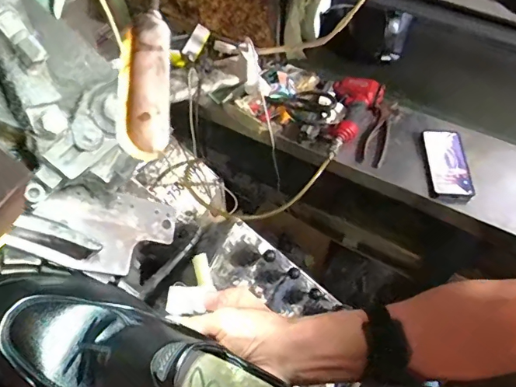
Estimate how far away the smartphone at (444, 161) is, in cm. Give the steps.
Edge pixels: (444, 131), (454, 200)
Actual span parallel to the image plane ≈ 15.4 cm
Apparent span = √((454 - 444)² + (200 - 131)²) = 70 px
Focal length ≈ 440 px
Depth = focal length · actual span / apparent span = 440 · 15.4 / 70 = 96.8 cm
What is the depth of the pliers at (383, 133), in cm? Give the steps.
Edge pixels: (396, 102), (372, 166)
Actual span parallel to the image plane ≈ 16.4 cm
Apparent span = √((396 - 372)² + (166 - 102)²) = 68 px
Depth = focal length · actual span / apparent span = 440 · 16.4 / 68 = 106.1 cm
